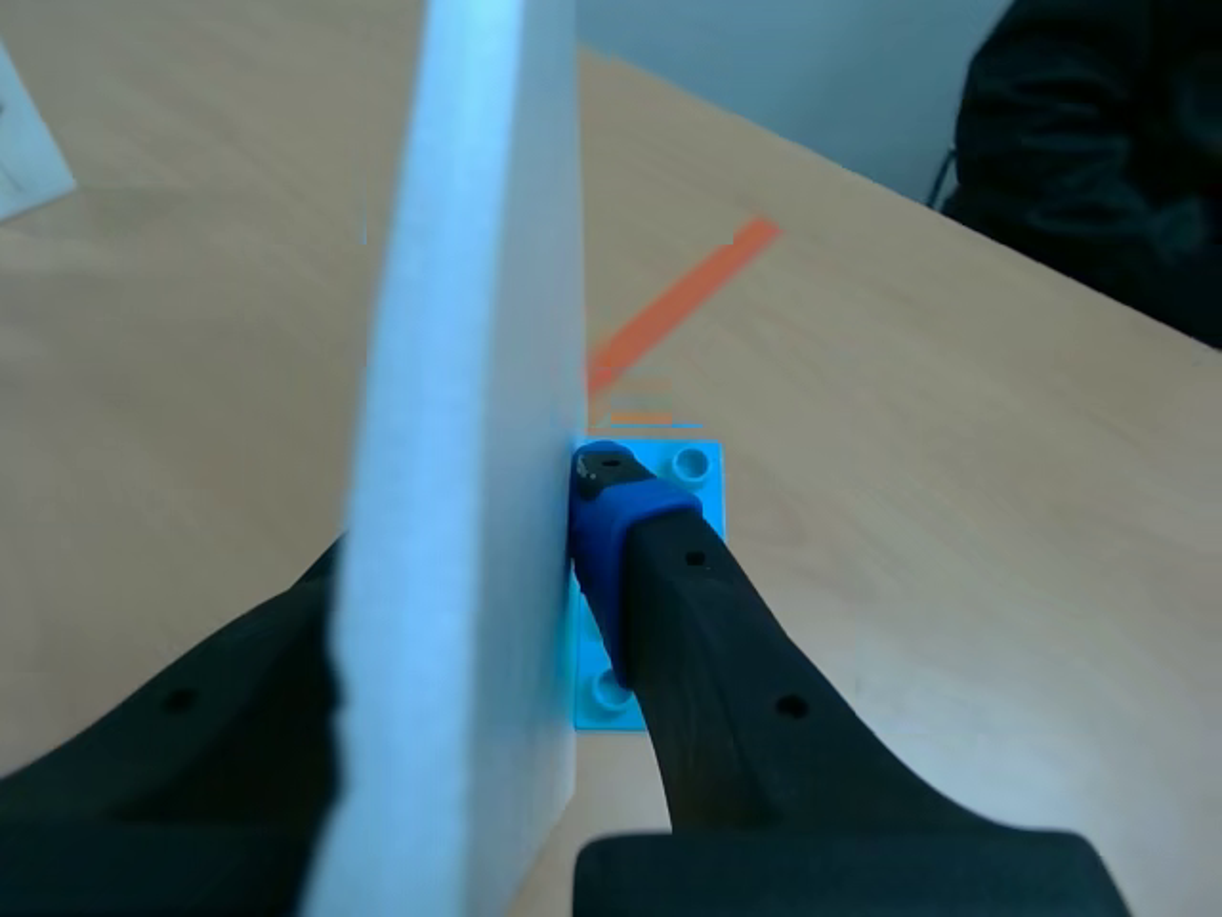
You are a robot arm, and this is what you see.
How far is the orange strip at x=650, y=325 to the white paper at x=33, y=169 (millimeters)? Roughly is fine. Roughly 332 mm
